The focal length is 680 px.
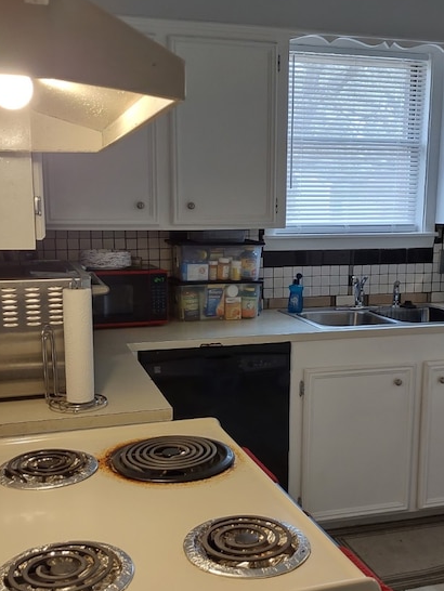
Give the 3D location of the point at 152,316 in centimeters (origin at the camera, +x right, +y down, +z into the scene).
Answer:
(-31, 9, 303)

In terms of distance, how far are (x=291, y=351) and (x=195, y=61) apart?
1.31m

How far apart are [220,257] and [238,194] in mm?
309

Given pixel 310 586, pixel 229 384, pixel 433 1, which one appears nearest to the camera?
pixel 310 586

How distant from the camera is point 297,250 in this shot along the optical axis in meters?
3.53

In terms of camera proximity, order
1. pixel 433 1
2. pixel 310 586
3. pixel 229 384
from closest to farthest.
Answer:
pixel 310 586 → pixel 229 384 → pixel 433 1

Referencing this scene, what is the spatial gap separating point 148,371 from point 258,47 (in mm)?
1500

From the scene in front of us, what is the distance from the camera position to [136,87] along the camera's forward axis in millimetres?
934

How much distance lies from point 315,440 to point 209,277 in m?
0.89

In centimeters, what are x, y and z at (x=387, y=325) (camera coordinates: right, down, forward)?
(76, 14, 313)

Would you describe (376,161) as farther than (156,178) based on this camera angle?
Yes

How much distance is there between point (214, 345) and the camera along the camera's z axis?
2.80m

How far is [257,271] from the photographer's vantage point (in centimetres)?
327

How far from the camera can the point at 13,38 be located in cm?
80

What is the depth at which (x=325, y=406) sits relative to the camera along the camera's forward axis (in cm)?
297

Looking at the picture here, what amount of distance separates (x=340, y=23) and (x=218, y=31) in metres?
0.64

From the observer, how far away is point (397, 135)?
3.66 metres

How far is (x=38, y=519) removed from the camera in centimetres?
128

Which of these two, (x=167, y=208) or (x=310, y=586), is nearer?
(x=310, y=586)

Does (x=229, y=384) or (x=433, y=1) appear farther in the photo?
(x=433, y=1)

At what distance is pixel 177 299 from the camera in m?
3.22

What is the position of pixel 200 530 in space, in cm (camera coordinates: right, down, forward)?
(-4, 43, 123)

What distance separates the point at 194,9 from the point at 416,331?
1721mm
